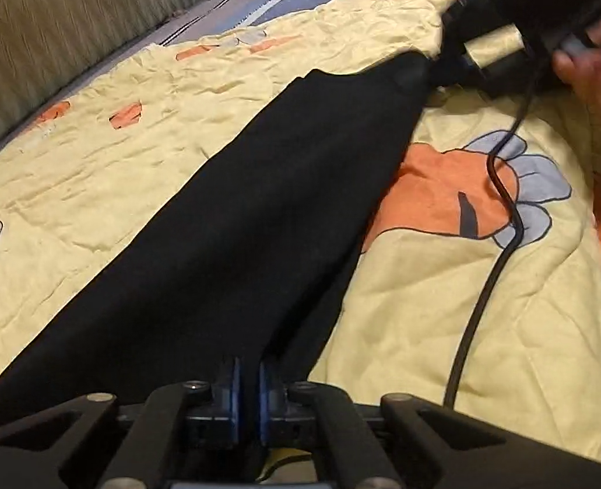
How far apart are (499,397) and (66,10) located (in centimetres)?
164.2

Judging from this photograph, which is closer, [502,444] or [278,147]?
[502,444]

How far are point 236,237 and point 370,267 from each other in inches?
2.70

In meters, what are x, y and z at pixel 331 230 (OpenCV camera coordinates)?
(0.014, -0.006, 0.199)

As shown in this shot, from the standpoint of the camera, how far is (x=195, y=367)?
165 millimetres

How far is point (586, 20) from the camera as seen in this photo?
0.653 ft

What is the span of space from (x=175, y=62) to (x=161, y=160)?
1.262 ft

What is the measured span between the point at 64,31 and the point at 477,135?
1494 millimetres

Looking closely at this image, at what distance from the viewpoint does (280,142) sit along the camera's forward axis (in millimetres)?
287

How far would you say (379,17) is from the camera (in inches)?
17.97

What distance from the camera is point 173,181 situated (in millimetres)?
299

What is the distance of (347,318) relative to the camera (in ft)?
0.525

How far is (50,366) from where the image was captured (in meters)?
0.161

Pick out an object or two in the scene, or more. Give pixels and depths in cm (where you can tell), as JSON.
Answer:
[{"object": "yellow quilt", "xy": [76, 168], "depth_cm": 39.7}, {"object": "black cable", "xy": [518, 234]}]

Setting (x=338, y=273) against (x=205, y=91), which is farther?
(x=205, y=91)

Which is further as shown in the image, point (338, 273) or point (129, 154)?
point (129, 154)

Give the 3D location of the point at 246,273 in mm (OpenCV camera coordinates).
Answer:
(-24, 13, 196)

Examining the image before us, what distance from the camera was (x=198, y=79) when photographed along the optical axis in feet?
1.598
